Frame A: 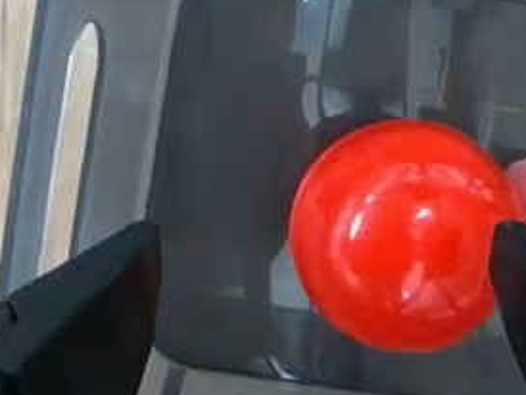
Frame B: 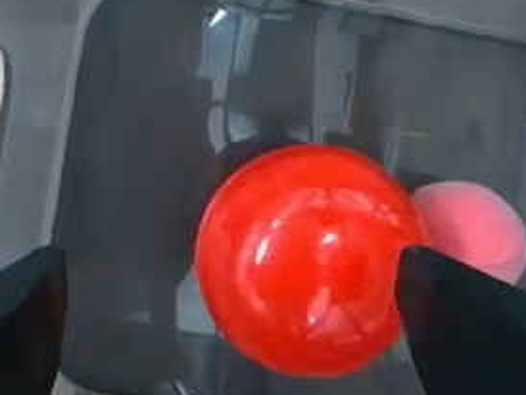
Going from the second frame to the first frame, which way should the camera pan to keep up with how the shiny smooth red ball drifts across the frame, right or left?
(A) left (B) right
(B)
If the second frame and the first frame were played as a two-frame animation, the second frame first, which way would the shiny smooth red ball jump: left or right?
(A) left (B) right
(B)
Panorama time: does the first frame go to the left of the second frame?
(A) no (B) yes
(B)
